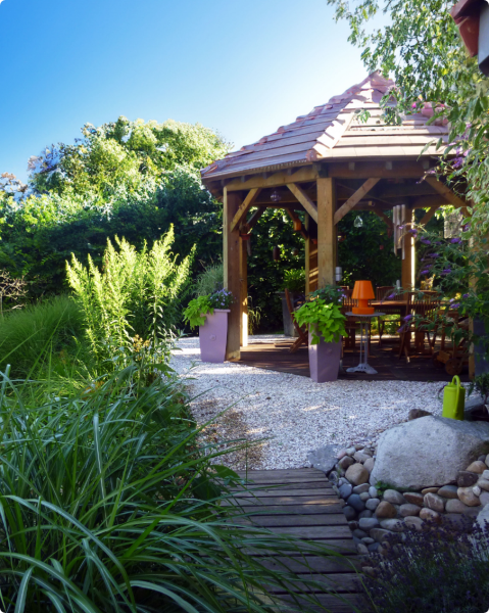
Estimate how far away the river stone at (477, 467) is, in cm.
276.6
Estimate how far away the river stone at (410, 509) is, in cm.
259.4
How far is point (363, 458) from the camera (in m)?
3.29
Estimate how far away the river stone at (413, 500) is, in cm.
269.3
